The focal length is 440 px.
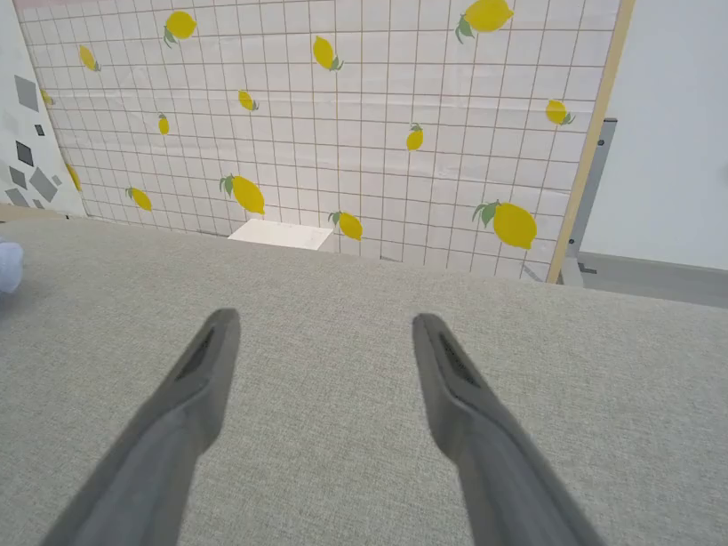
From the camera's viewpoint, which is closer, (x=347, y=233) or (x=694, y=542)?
(x=694, y=542)

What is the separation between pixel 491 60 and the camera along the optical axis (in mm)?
767

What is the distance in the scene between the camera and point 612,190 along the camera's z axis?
39.11 inches

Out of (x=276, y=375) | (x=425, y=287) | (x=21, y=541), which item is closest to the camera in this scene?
(x=21, y=541)

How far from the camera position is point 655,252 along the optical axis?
1035 mm

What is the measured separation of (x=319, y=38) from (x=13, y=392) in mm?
770

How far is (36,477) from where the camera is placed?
0.221 meters

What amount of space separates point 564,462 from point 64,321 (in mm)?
373

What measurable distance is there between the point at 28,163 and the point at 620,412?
59.82 inches

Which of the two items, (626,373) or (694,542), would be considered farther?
(626,373)

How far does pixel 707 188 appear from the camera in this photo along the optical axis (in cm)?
94.5

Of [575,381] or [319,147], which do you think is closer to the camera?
[575,381]

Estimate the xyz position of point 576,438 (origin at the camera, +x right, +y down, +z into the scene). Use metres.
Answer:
(0.119, 0.094, 0.260)

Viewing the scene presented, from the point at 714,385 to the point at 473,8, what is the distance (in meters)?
0.661

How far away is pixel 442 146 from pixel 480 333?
1.935ft

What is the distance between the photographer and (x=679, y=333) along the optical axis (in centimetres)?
36.2

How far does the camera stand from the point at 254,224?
3.414 ft

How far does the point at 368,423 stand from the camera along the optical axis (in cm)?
26.1

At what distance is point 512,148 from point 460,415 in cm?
82.3

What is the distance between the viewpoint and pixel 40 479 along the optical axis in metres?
0.219

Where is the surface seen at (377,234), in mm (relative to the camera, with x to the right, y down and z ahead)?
(28, -86, 990)

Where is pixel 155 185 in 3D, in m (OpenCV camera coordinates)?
(-0.547, -0.232, 1.098)

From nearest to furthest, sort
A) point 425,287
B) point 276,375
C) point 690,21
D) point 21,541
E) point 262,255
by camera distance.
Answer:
point 21,541
point 276,375
point 425,287
point 262,255
point 690,21
